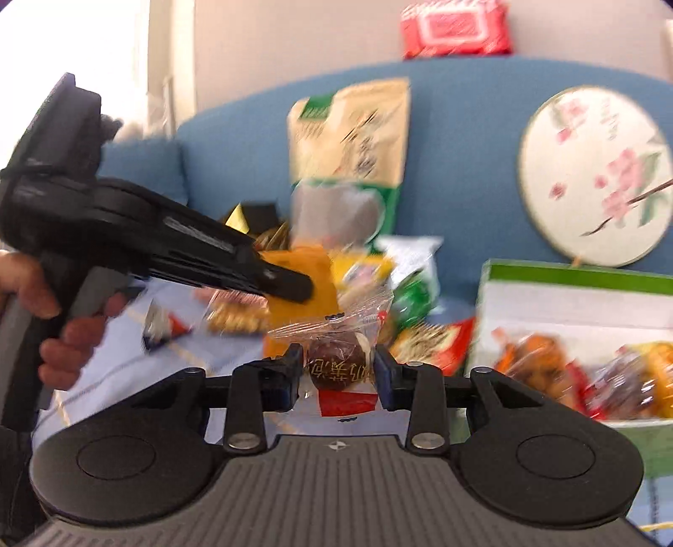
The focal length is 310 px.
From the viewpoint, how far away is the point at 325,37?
46.8 centimetres

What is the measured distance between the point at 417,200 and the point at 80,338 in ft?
1.25

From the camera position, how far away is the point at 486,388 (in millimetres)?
77

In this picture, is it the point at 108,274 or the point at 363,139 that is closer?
the point at 108,274

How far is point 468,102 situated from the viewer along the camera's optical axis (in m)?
0.34

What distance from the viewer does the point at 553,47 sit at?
0.29 metres

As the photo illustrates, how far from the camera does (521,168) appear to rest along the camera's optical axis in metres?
0.30

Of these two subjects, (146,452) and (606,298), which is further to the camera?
(606,298)

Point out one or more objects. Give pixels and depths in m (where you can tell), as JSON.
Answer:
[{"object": "green-rimmed box", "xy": [589, 274], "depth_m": 0.257}, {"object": "clear-wrapped brown snack", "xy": [338, 358]}]

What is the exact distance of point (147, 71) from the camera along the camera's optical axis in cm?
64.5

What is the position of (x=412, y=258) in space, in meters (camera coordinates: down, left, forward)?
(-0.018, -0.081, 0.353)

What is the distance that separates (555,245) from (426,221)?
16.8cm

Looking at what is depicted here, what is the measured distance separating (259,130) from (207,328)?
373mm

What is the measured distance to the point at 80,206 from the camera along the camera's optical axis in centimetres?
9.6

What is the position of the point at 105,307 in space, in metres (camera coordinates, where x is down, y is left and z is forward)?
(0.017, 0.123, 0.129)

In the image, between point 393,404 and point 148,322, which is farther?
point 148,322

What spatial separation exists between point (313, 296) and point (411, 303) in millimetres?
129

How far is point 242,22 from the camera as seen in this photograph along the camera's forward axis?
53.5 centimetres
